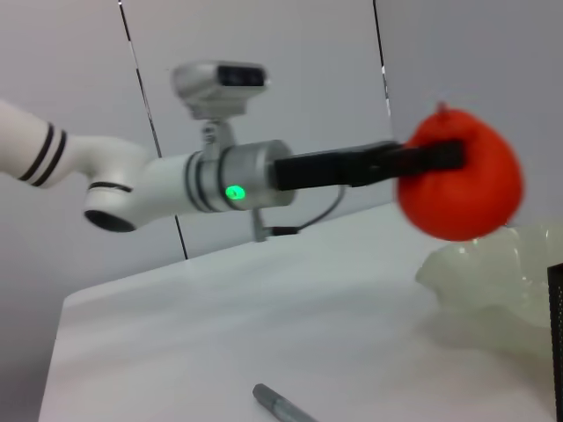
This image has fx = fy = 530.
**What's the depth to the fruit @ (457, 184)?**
It's roughly 37.3 centimeters from the lens.

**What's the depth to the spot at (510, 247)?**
It's roughly 55.0 centimeters from the lens.

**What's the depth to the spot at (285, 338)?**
It's roughly 53.7 centimeters from the lens.

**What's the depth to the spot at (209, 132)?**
It's roughly 46.0 centimeters from the lens.

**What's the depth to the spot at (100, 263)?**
It's roughly 83.5 centimeters from the lens.

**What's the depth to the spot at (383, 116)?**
It's roughly 92.4 centimeters from the lens.

